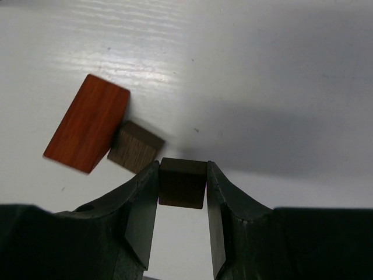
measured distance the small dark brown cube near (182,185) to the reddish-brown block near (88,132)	6.6 centimeters.
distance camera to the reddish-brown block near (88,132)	13.9 centimeters.
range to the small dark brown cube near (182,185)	14.3 centimeters.
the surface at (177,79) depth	14.2 centimeters.
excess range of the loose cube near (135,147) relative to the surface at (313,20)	3.6 centimeters.
